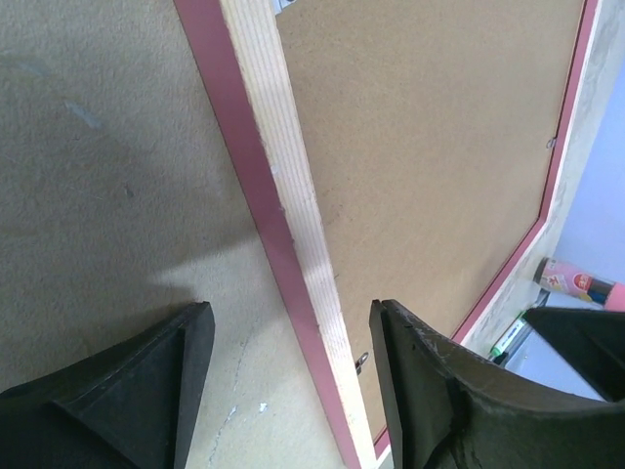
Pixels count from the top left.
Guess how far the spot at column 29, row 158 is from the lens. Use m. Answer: Roughly 0.096 m from the viewpoint.
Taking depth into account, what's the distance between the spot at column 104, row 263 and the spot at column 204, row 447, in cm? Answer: My estimate is 10.6 cm.
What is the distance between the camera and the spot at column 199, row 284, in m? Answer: That's 0.147 m.
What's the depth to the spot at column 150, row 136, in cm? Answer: Around 11.6 cm.
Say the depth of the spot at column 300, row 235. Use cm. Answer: It's about 15.5 cm away.
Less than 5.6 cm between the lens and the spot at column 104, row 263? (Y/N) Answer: N
